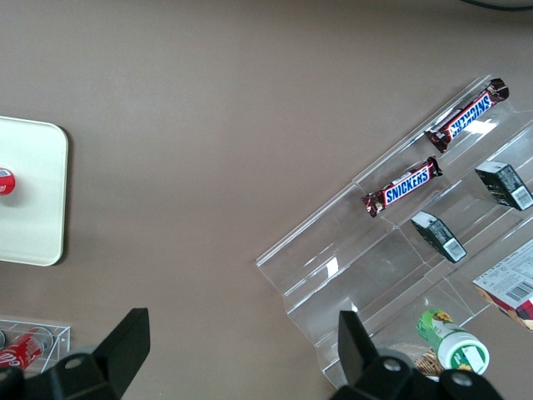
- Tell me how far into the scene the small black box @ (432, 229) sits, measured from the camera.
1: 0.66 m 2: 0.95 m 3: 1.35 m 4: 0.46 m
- 4: 0.46 m
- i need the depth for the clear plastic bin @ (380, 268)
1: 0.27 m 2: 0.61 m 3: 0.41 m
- 2: 0.61 m
